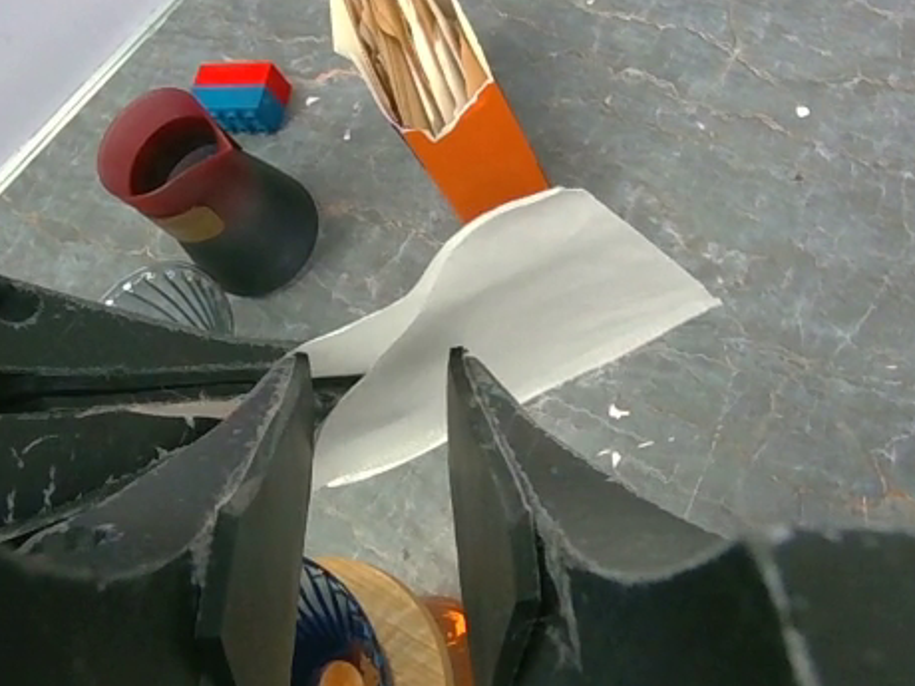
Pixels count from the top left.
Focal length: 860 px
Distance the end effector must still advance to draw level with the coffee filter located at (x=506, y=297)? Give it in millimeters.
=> 20 mm
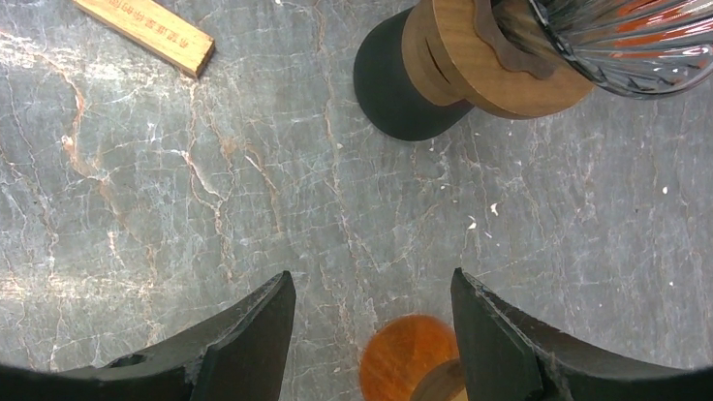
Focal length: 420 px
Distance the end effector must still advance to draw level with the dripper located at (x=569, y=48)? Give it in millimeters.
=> 44 mm
